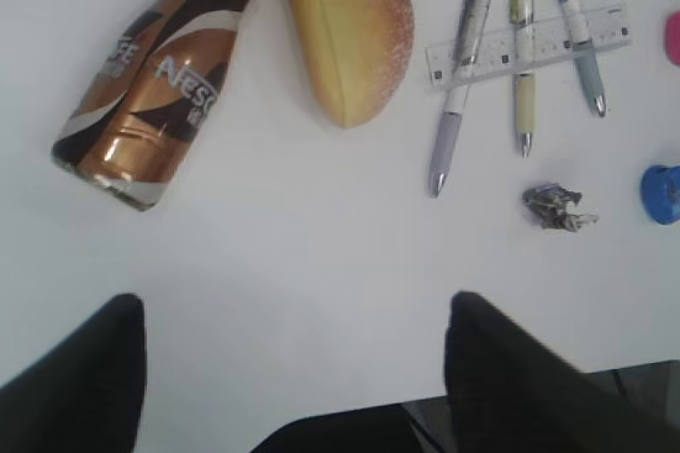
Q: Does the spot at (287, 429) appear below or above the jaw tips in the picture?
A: The spot at (287, 429) appears below the jaw tips in the picture.
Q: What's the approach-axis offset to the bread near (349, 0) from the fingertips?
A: About 225 mm along the axis.
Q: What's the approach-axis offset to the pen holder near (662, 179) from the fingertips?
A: About 313 mm along the axis.
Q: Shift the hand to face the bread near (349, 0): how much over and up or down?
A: 29 mm right and 45 mm up.
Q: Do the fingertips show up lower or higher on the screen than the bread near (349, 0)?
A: In the picture, the fingertips appear lower than the bread near (349, 0).
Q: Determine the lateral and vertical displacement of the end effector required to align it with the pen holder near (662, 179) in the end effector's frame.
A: Shift 268 mm right and 87 mm down.
